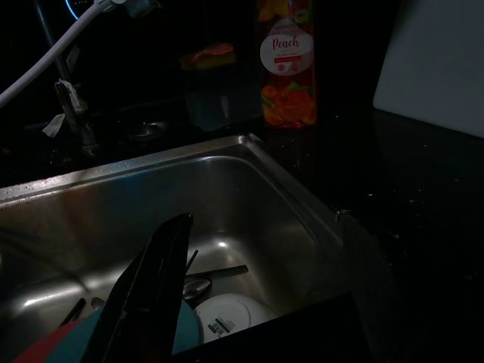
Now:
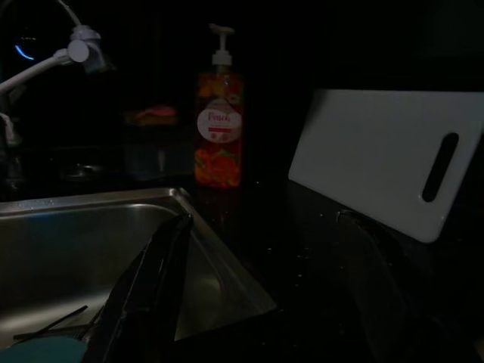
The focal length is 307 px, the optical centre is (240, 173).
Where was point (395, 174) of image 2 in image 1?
out of view
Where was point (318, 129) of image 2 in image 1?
[412, 37]
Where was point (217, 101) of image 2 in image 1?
[281, 23]
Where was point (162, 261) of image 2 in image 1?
on the gripper
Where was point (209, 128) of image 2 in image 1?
[274, 60]
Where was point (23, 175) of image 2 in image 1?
[96, 140]
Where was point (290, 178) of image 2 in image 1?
[375, 106]
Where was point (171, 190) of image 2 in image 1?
[240, 137]
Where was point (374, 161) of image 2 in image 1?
out of view
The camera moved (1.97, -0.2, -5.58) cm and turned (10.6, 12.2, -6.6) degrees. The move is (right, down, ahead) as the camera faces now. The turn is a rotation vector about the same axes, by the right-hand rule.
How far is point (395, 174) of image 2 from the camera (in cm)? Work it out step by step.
In image 1: out of view, so can't triangulate
Estimated depth: about 44.8 cm
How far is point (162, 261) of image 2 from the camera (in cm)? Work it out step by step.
In image 1: it moves with the camera, so can't triangulate
Estimated depth: about 7.6 cm
